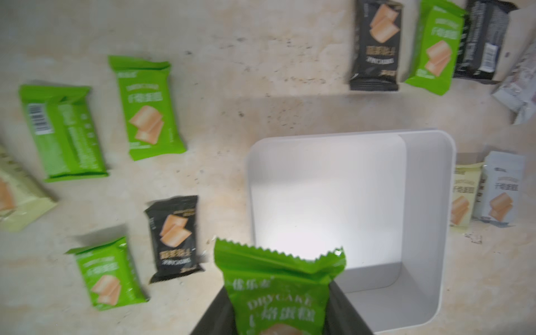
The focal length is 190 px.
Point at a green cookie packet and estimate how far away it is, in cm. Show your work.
Pixel: (142, 76)
Opposite edges: (123, 108), (170, 99)
Apparent size = √((170 − 123)² + (108 − 99)²) = 48 px
Actual size ≈ 4.4 cm
Distance from the camera = focal length × actual size ÷ apparent size = 190 × 4.4 ÷ 48 = 17.4 cm
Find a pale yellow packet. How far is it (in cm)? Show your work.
Pixel: (466, 172)
Opposite edges: (457, 227), (469, 164)
Apparent size = √((469 − 457)² + (227 − 164)²) = 64 px
Actual size ≈ 7.3 cm
Distance from the camera = focal length × actual size ÷ apparent size = 190 × 7.3 ÷ 64 = 21.7 cm
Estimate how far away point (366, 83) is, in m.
0.192
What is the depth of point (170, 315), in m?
0.221
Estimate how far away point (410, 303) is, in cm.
20.8
